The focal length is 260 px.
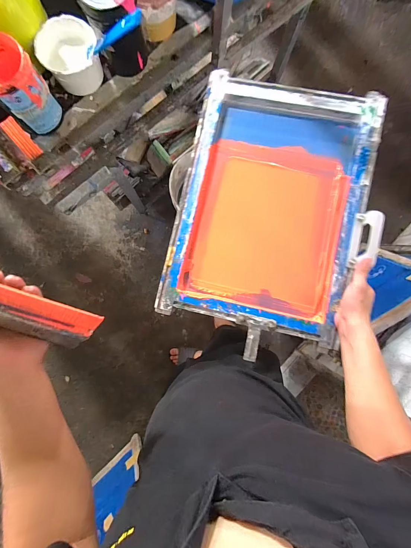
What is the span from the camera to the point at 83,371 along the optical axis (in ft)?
4.20

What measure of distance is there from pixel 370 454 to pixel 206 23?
3.151 ft

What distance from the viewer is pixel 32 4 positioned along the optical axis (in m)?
0.53

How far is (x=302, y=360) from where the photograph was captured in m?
1.25

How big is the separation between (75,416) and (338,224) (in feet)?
4.50

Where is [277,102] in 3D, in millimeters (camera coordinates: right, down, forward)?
(170, -401, 614)

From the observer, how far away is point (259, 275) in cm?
60.3

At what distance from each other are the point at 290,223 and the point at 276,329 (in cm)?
24.4

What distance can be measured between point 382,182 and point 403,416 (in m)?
1.69

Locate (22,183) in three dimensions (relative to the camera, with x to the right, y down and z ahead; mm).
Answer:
(-469, -232, 670)

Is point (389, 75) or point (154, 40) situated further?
point (389, 75)

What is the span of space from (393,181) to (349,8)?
3.481 ft

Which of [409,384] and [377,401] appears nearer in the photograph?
[377,401]

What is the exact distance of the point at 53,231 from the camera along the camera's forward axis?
1.35 metres

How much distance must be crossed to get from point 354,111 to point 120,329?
1275 mm

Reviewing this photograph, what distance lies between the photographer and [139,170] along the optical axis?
1.23m

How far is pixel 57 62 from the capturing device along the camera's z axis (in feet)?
1.96

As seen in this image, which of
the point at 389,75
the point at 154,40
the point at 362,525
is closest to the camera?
the point at 362,525

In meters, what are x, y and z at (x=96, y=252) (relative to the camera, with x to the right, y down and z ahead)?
(-0.568, -0.110, 1.366)

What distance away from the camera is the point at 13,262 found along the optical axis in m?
1.32

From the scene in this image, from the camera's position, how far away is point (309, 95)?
59.4cm

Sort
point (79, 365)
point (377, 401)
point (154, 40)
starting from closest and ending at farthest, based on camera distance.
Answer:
point (377, 401)
point (154, 40)
point (79, 365)

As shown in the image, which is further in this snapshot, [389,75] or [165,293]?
[389,75]
